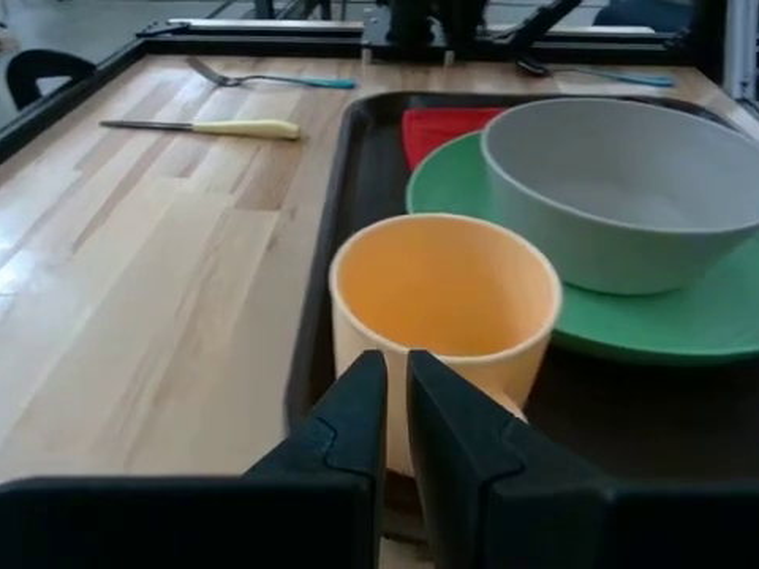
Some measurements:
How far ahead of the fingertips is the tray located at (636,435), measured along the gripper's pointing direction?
Approx. 0.111 m.
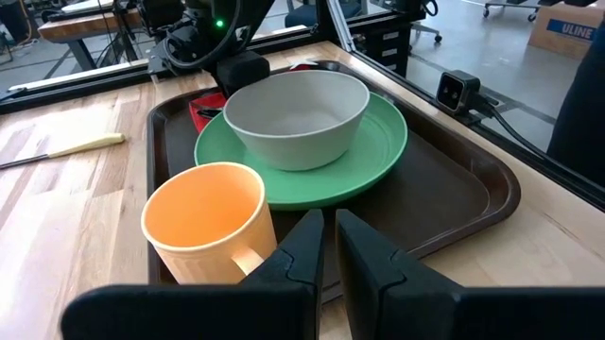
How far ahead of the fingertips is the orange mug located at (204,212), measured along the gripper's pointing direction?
Approx. 0.135 m.
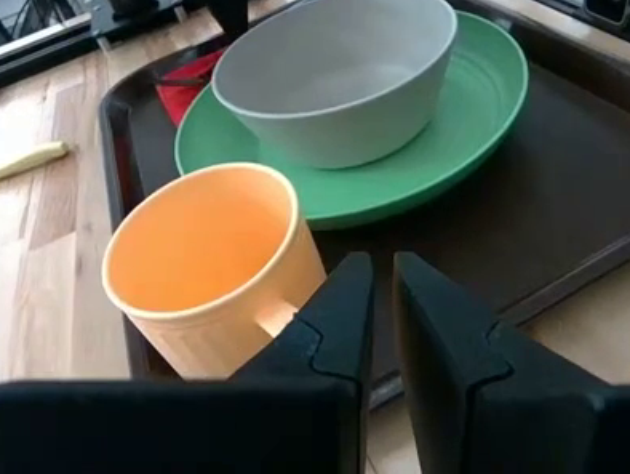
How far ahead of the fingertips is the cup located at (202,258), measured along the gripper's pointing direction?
Approx. 0.137 m.
